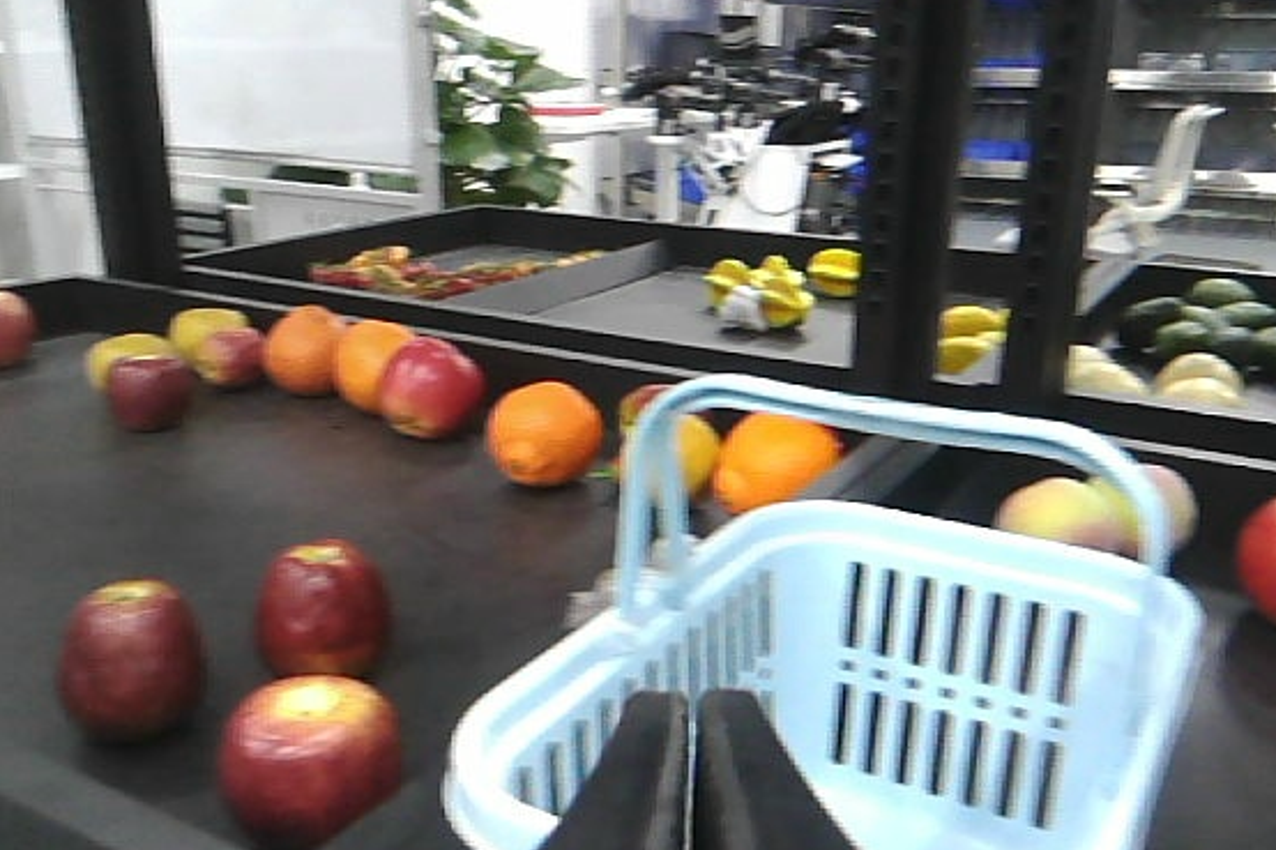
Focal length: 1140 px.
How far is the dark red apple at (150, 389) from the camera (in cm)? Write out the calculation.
True size ≈ 7.0 cm
Edge pixels: (150, 355), (150, 429)
Size in the image = 429 − 355 = 74 px
Distance = focal length × true size ÷ size in the image = 1140 × 7.0 ÷ 74 = 107.8 cm
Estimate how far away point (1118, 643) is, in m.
0.479
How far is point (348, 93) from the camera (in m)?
2.075
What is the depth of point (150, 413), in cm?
109.5
